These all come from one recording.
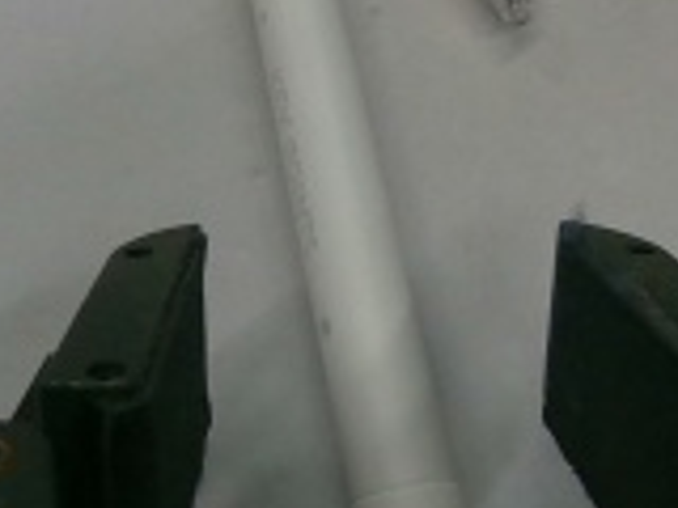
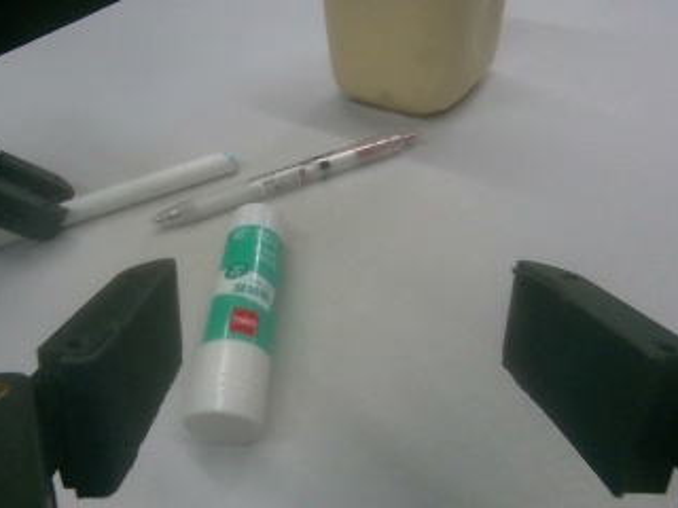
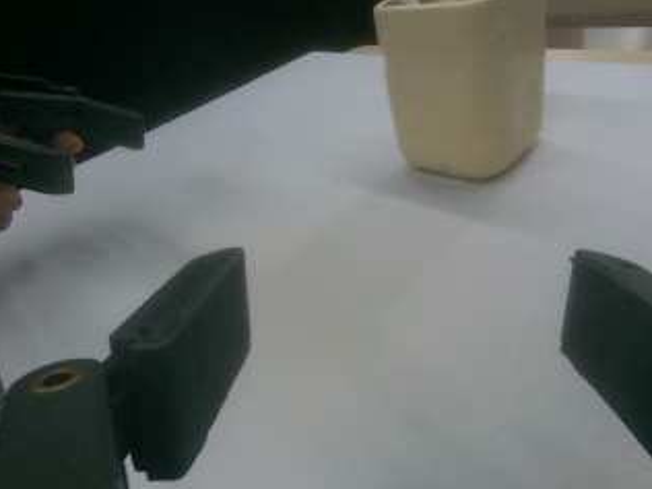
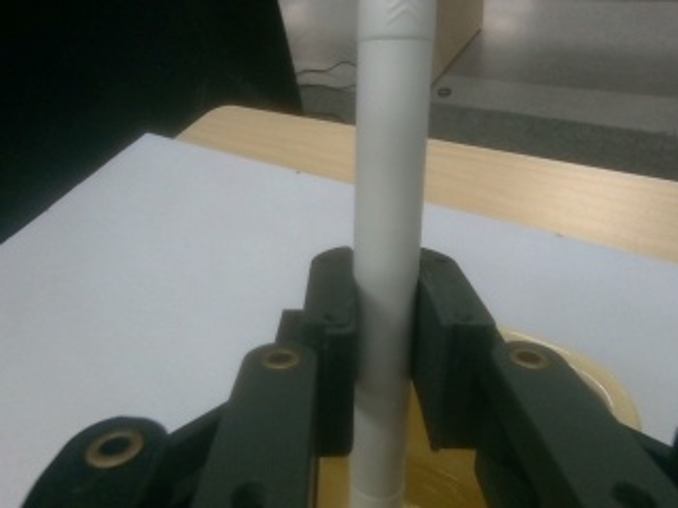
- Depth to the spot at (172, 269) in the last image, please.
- ~12.6 inches.
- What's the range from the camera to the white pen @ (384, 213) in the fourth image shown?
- ~3.4 inches.
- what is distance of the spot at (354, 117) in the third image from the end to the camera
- ~11.2 inches.
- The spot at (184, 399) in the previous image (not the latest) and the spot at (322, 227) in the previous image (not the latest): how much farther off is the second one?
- ~8.9 inches.
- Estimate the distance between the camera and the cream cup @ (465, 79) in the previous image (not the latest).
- ~9.7 inches.
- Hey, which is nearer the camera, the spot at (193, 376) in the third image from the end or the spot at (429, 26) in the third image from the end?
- The spot at (193, 376) in the third image from the end.
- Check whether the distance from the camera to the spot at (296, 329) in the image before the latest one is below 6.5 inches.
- No.
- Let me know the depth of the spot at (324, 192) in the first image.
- ~4.7 inches.
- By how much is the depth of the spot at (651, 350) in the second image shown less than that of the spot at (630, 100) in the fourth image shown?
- 55.4 inches.
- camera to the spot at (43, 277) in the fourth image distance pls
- ~13.4 inches.
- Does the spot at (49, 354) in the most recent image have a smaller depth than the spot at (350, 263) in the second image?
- No.
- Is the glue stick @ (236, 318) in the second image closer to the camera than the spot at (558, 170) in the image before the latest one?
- Yes.
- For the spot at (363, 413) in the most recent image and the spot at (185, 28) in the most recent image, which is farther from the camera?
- The spot at (185, 28) in the most recent image.
